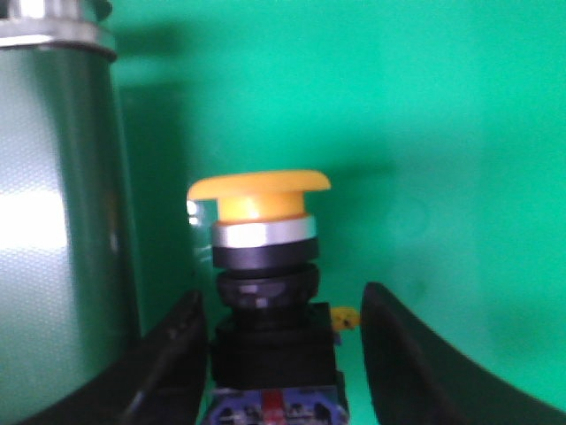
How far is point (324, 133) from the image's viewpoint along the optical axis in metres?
0.17

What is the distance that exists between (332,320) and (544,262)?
4.54 inches

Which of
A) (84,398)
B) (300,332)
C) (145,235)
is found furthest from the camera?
(145,235)

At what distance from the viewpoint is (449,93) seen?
17.8cm

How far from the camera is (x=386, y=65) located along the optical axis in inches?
6.92

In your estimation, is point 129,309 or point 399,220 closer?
point 129,309

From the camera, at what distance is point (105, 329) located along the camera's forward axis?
105 millimetres

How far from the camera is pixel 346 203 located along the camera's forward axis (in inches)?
6.86

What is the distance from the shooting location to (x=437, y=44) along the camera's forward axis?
0.582 ft

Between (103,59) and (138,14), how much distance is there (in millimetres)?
67

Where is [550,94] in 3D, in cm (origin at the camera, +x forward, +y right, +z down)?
(18.0, 11.1, -4.4)

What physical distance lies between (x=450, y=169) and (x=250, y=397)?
0.12 m

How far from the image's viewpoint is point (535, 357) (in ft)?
0.59

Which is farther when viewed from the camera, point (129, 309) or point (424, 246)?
point (424, 246)

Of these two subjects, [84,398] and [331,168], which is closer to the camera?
[84,398]

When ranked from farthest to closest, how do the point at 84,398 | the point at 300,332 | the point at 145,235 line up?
1. the point at 145,235
2. the point at 300,332
3. the point at 84,398

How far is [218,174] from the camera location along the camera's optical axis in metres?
0.17

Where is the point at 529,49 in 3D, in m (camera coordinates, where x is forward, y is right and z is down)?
(0.180, 0.102, -0.063)

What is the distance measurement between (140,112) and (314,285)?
3.98 inches

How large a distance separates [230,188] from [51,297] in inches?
1.90

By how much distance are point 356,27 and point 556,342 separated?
0.15 meters

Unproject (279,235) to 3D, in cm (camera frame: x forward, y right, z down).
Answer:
(10.4, 0.0, 0.8)

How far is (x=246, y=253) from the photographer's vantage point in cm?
10.4
